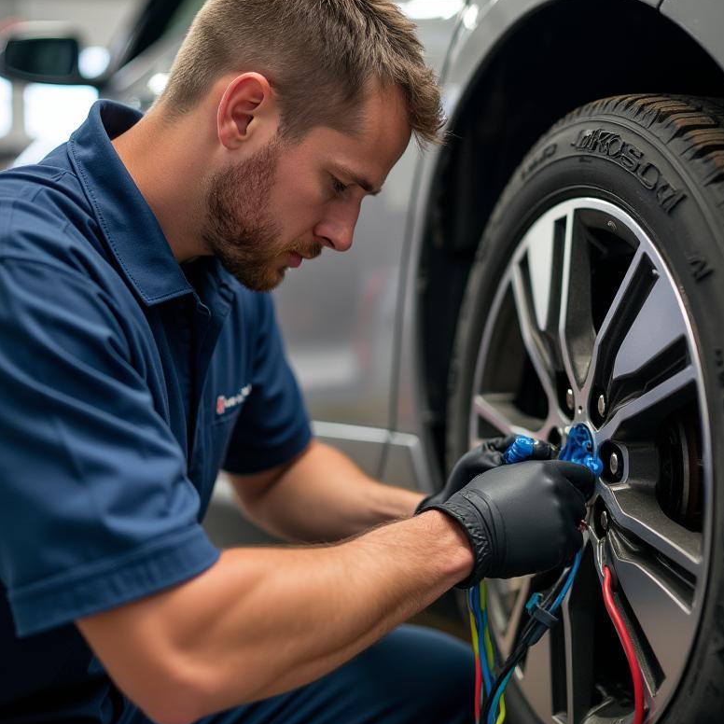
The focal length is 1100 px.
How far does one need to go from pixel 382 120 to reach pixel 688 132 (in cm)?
37

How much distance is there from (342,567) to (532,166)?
0.51 m

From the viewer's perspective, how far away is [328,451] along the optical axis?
5.79 ft

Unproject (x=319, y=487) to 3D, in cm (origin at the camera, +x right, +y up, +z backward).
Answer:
(-7, -19, -170)

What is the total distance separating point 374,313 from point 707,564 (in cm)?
77

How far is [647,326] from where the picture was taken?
1.07 meters

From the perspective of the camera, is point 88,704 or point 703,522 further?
point 88,704

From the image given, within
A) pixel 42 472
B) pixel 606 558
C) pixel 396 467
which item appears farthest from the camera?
pixel 396 467

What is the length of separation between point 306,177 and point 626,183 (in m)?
0.36

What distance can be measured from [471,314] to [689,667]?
1.83 ft

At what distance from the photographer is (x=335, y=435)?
1.82m

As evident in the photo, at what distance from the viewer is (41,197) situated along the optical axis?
1164mm

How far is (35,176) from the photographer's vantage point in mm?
1213

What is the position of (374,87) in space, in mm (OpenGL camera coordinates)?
(14, 308, -1237)

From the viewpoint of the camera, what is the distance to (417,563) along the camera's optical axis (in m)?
1.12

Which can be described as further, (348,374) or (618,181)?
(348,374)

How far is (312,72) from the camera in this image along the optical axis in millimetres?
1217

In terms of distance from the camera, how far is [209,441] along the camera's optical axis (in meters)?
1.48

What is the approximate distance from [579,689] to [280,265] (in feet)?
1.96

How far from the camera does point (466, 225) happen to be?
5.07 feet

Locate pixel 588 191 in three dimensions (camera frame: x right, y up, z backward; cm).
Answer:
(24, 18, -116)

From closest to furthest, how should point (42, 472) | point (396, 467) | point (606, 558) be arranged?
point (42, 472)
point (606, 558)
point (396, 467)

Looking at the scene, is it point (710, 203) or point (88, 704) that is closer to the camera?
point (710, 203)
